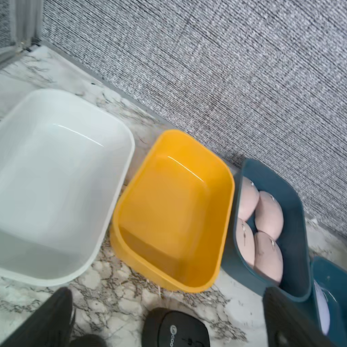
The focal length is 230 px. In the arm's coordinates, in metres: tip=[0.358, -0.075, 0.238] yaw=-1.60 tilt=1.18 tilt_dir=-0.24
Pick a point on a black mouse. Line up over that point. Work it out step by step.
Black mouse: at (174, 339)
Spot straight below the gripper: (70, 334)
Offset right in the picture ≈ 0.114 m
Offset up in the picture ≈ -0.003 m
Picture right, in the arm's axes = (cos(yaw), sin(yaw)) = (cos(-1.60), sin(-1.60)) = (-0.029, -1.000)
Picture up, in the arm's axes = (-sin(yaw), cos(yaw)) = (1.000, -0.029)
Move = offset right * picture right + offset up * picture up = 0.114 * (-0.029, -1.000) + (-0.003) * (1.000, -0.029) = (-0.006, -0.114) m
New position = tip + move = (0.358, -0.075) + (-0.006, -0.114) = (0.352, -0.189) m
Length of the move = sqrt((-0.006)^2 + (-0.114)^2) = 0.114 m
Already lined up (within 0.02 m)? 0.114 >= 0.02, so no
